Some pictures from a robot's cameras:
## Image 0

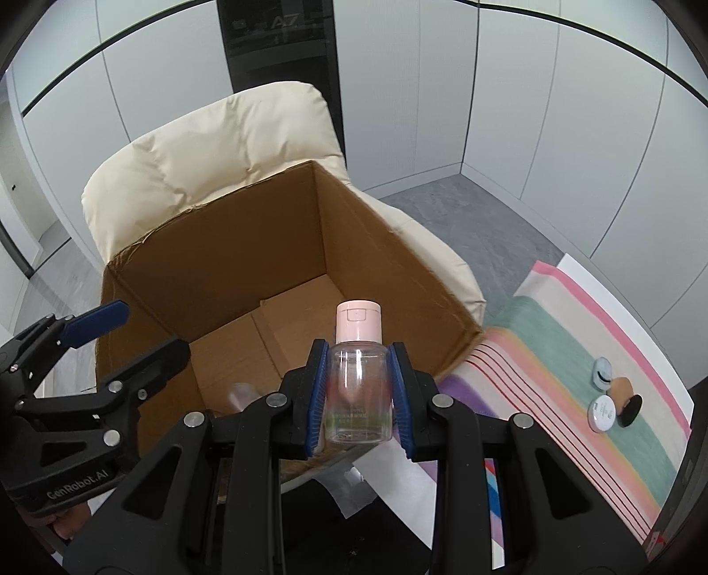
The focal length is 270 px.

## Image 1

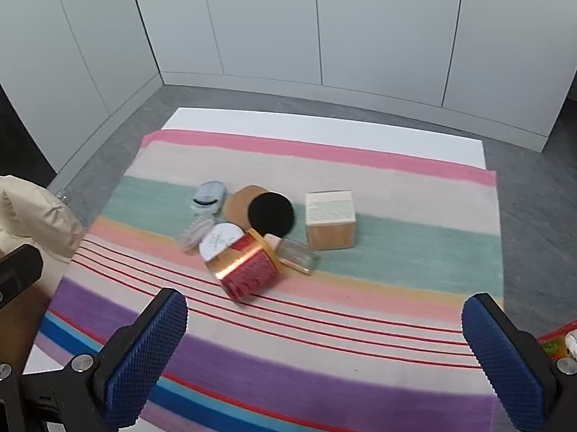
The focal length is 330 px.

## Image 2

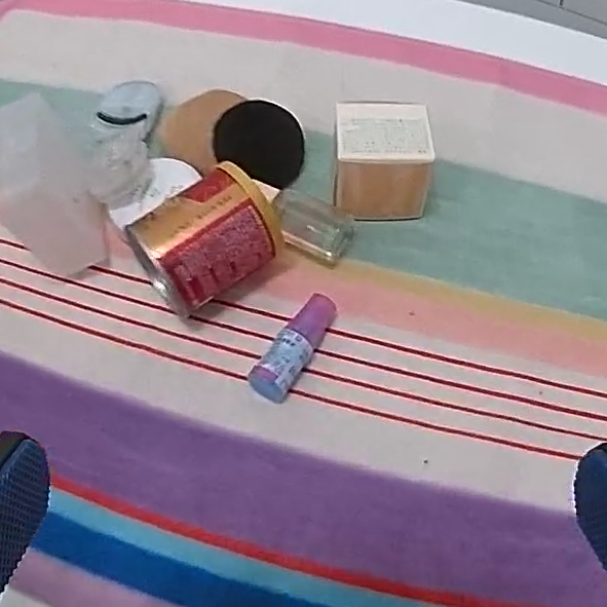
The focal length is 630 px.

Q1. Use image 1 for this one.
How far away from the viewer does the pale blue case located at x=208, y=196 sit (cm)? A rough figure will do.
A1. I'd estimate 41 cm.

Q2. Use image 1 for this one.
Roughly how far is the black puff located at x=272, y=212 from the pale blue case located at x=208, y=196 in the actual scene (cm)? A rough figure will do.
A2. About 10 cm.

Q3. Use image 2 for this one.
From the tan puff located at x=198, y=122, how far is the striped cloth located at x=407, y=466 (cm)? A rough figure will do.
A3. 23 cm

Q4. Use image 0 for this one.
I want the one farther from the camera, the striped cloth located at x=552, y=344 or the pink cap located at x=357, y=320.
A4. I think the striped cloth.

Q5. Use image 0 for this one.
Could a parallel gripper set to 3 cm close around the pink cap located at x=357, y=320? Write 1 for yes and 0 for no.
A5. 1

